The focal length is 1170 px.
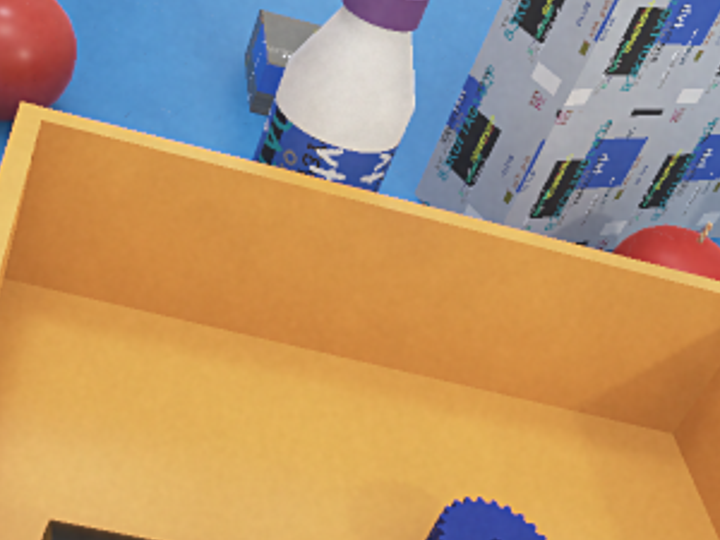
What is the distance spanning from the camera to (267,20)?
0.637 metres

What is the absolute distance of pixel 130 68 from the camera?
605 mm

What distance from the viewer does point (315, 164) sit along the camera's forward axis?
43.5 centimetres

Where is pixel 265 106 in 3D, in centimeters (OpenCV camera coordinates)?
(-5.0, -8.6, 61.1)

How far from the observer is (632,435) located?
1.639ft

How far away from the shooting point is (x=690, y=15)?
0.528 m

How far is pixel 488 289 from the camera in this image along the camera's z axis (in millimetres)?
456

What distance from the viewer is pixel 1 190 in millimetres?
354

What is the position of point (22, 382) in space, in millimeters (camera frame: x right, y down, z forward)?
(-115, 39, 395)

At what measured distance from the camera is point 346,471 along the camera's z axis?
420mm

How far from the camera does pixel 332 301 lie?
0.453 metres

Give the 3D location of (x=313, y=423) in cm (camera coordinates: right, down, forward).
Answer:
(-1.7, 5.6, 43.4)
